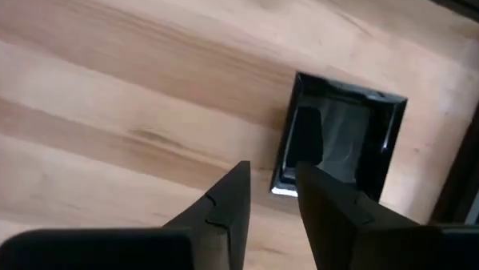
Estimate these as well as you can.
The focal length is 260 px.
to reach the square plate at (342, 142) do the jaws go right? yes
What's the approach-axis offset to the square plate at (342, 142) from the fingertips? about 3.5 cm
